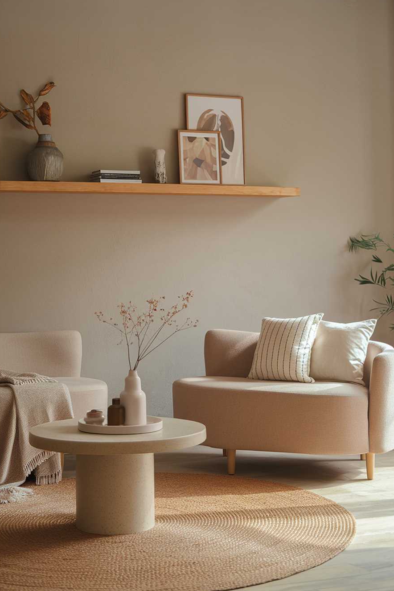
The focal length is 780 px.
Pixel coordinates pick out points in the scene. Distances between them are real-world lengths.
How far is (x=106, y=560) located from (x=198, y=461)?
1793mm

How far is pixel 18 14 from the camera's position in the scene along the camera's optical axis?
4.59 metres

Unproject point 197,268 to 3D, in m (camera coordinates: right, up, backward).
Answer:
(0.00, 0.17, -5.01)

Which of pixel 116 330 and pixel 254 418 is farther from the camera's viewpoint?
pixel 116 330

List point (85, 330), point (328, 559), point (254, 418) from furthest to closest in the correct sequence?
point (85, 330), point (254, 418), point (328, 559)

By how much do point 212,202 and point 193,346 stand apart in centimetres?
94

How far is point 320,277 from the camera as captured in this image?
529 centimetres

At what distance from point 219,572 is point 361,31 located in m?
4.04

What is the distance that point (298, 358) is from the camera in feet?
14.0

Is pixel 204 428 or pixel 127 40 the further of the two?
pixel 127 40

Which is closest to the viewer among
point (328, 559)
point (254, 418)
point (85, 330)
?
point (328, 559)

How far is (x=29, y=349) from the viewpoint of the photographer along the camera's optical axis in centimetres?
447

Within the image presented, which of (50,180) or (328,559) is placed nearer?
(328,559)

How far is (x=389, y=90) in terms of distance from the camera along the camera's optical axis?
543 centimetres

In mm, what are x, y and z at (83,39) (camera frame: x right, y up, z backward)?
(-695, 1569, -4726)

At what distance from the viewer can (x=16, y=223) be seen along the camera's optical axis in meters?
4.63

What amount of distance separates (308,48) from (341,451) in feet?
9.18

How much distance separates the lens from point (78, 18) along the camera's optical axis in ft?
15.5

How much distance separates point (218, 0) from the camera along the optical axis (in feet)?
16.5

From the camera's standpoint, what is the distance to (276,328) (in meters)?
4.41

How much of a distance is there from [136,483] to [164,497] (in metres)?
0.63

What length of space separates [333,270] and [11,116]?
2343mm

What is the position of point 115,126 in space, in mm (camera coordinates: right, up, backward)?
(-508, 1052, -4804)
